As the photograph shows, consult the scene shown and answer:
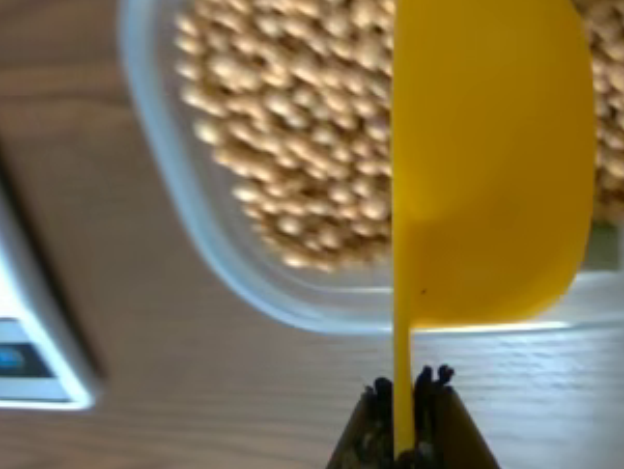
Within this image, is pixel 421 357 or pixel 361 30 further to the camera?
pixel 421 357

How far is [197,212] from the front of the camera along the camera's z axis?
0.188m

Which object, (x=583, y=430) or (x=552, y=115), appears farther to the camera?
(x=583, y=430)

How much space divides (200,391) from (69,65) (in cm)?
16.1

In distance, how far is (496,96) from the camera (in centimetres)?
9.7

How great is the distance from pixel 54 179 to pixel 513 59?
26.0cm

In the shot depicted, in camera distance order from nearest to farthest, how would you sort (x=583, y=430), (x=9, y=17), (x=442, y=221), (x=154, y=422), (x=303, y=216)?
(x=442, y=221), (x=303, y=216), (x=583, y=430), (x=9, y=17), (x=154, y=422)

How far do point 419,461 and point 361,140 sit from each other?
4.77 inches

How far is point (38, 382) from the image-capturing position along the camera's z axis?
1.178 ft

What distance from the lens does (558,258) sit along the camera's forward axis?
100mm

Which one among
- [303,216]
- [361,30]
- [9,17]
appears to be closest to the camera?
[361,30]

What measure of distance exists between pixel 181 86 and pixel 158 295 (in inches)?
6.29

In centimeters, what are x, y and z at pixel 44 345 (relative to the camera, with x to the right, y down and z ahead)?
(-12.6, 5.2, 33.9)

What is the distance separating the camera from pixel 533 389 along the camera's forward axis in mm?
256

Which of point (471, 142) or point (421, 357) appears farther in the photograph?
point (421, 357)

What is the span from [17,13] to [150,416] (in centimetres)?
20.3

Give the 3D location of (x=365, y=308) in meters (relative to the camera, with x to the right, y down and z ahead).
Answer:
(0.015, 0.020, 0.185)

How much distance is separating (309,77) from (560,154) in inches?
3.57

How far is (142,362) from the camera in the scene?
346mm

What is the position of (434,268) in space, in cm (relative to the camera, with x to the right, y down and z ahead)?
(1.8, 0.5, 9.6)

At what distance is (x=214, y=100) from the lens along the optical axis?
18.0 cm

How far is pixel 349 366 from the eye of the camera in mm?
290

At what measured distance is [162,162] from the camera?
0.598 ft
